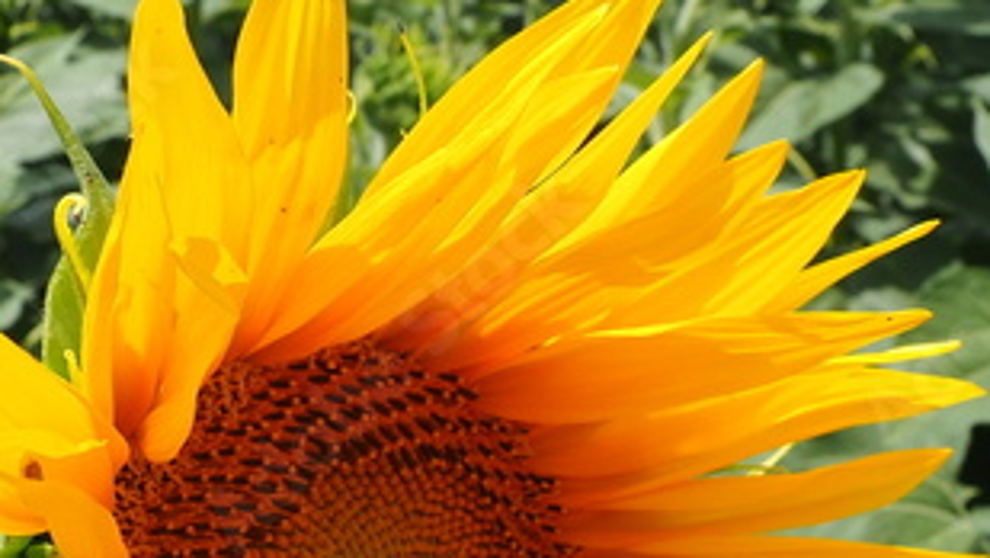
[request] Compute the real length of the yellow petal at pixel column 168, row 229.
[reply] 7.7 centimeters.
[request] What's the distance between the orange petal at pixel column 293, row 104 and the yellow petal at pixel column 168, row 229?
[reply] 3.4 centimeters.
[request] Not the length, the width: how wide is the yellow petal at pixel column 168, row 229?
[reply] 2.2 centimeters.
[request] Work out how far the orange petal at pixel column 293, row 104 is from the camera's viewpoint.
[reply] 52.7 centimeters.
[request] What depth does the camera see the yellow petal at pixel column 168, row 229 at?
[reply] 51.4 centimeters.
